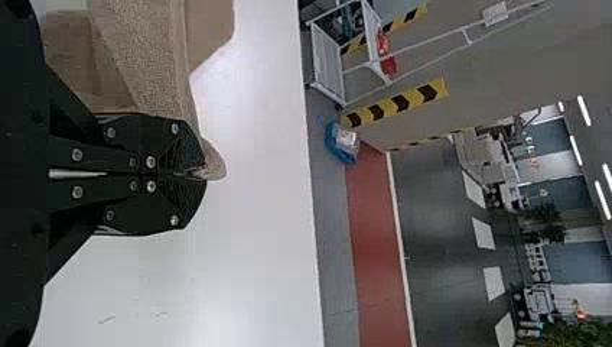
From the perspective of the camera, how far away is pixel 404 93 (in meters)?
2.16

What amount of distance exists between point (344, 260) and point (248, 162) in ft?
5.82

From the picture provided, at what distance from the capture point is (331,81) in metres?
2.35

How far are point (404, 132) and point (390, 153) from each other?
2.222 feet

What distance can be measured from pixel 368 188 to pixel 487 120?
3.527 feet

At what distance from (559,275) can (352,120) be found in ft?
39.84

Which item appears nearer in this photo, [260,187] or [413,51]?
[260,187]

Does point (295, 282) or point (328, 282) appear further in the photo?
point (328, 282)

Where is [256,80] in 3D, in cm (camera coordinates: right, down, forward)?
(-9.0, -15.1, 51.6)

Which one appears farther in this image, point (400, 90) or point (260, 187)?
point (400, 90)

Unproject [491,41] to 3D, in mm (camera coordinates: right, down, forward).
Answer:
(1096, -794, 1883)

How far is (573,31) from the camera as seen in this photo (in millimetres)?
1634

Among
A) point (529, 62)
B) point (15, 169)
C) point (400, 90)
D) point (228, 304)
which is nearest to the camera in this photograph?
point (15, 169)

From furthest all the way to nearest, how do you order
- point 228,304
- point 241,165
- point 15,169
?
point 241,165, point 228,304, point 15,169

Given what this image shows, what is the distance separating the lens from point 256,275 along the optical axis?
42.0cm

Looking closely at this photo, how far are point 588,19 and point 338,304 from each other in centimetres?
205.8

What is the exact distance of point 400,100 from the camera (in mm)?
2192

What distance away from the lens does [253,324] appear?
0.40m

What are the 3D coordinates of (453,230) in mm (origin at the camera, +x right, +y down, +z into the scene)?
(2114, 861, 4608)

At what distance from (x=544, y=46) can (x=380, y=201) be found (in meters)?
1.58

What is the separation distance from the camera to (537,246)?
10.98 metres

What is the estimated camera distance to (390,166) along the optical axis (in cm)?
317.9

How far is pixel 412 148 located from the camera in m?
3.92
